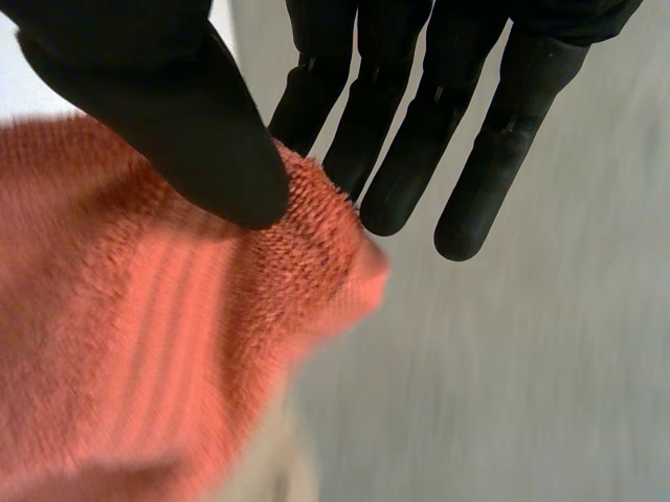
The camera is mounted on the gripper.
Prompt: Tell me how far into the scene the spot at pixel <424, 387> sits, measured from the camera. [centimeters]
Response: 63.2 cm

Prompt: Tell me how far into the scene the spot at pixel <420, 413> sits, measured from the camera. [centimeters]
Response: 63.6 cm

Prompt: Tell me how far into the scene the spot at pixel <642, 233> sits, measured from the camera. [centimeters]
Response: 56.2 cm

